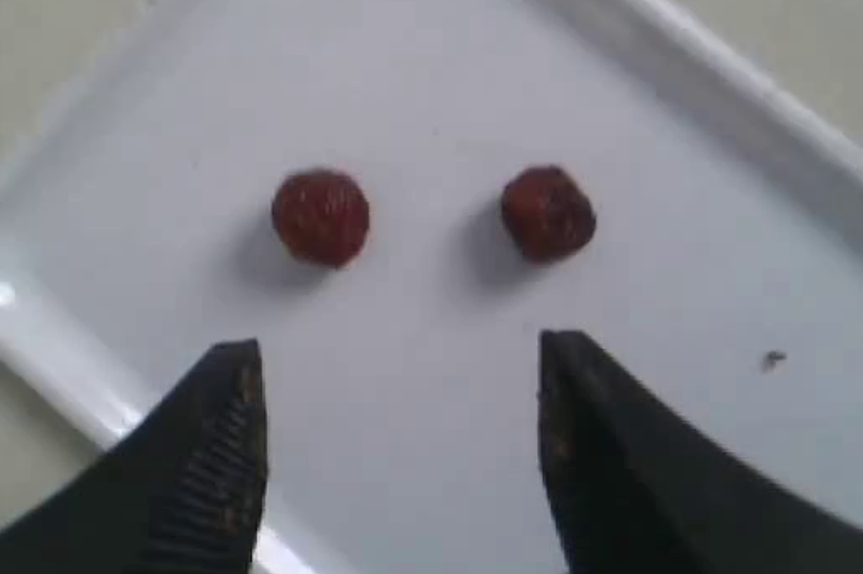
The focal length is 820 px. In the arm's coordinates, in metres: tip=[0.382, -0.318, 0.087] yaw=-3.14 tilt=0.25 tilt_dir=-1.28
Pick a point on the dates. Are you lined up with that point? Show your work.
Dates: pixel (322, 217)
Spot straight below the gripper: (420, 247)
Offset right in the image ≈ -0.025 m
Offset up in the image ≈ 0.011 m
Image right, in the arm's axes = (cos(yaw), sin(yaw)) = (cos(-3.14), sin(-3.14)) = (-1.000, -0.002)
Image up, in the arm's axes = (-sin(yaw), cos(yaw)) = (0.002, -1.000)
Move = offset right × image right + offset up × image up = -0.025 × (-1.000, -0.002) + 0.011 × (0.002, -1.000) = (0.025, -0.011) m
New position = tip + move = (0.382, -0.318) + (0.025, -0.011) = (0.407, -0.329) m
Distance to move = √(0.025² + (-0.011)²) = 0.027 m
Lined up (within 0.02 m)? 0.027 ≥ 0.02, so no
